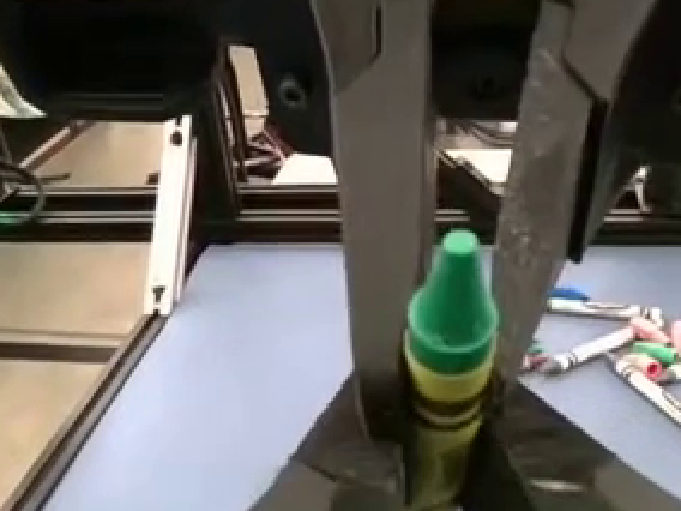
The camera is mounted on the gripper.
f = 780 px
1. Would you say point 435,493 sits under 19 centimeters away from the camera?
Yes.
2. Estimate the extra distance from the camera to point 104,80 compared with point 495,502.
Approx. 7.4 centimeters.
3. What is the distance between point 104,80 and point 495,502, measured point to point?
Approx. 11.3 centimeters.
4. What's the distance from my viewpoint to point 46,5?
Approx. 14.9 centimeters.
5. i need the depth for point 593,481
Approx. 7.0 centimeters.
